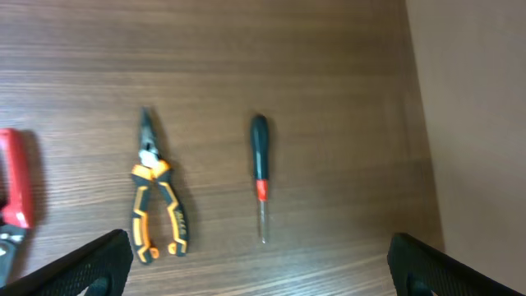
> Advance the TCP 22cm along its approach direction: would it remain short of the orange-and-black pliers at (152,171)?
No.
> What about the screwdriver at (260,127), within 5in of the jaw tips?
No.
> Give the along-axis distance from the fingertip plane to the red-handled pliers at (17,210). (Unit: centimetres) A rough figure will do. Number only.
13
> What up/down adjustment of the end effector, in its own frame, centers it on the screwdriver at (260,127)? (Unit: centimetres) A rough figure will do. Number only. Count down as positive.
4
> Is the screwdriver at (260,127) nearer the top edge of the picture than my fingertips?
Yes.
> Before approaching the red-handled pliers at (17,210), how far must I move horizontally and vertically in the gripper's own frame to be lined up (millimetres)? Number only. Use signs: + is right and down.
(-230, 87)
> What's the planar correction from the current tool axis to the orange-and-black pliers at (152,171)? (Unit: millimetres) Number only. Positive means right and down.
(-113, 67)
